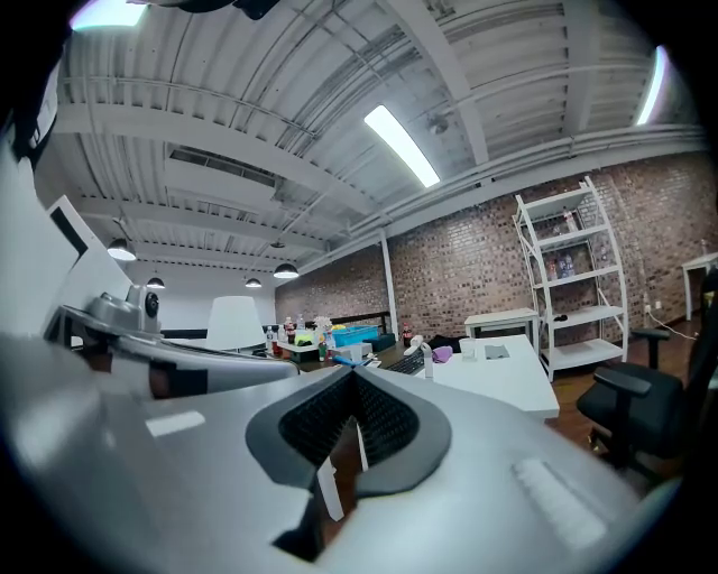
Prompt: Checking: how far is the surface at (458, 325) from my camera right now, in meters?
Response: 2.18

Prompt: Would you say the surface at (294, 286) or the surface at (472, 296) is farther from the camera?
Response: surface at (294, 286)

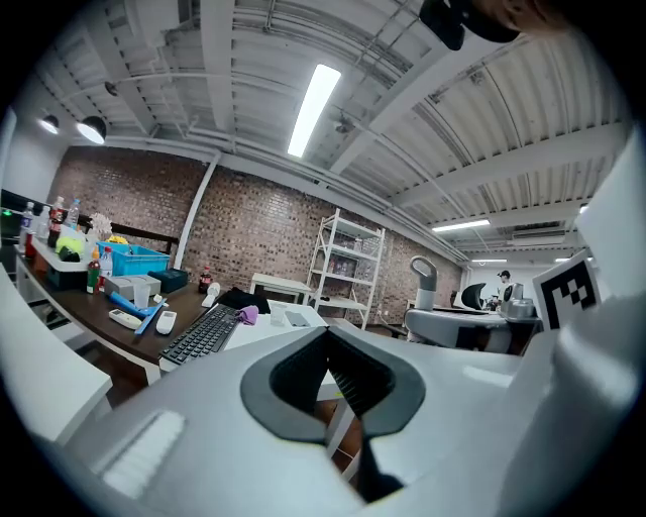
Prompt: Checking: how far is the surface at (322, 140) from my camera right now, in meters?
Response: 2.03

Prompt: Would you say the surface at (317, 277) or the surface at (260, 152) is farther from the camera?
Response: surface at (317, 277)

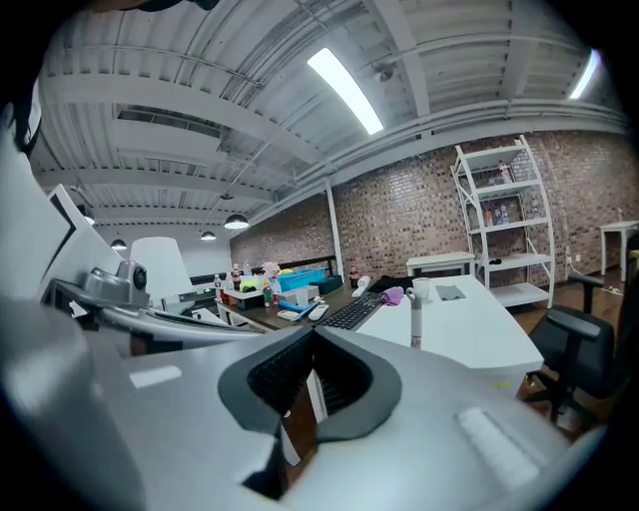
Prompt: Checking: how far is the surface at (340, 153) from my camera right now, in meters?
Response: 2.11

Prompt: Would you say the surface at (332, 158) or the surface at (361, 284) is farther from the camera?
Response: surface at (332, 158)

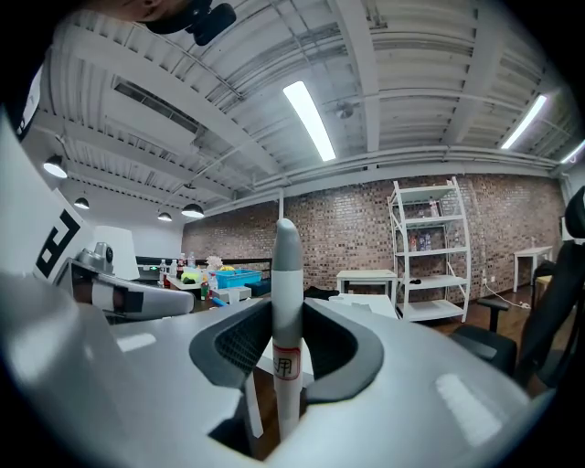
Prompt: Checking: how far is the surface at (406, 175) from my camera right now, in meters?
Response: 1.95

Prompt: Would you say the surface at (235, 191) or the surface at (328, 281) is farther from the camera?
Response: surface at (235, 191)

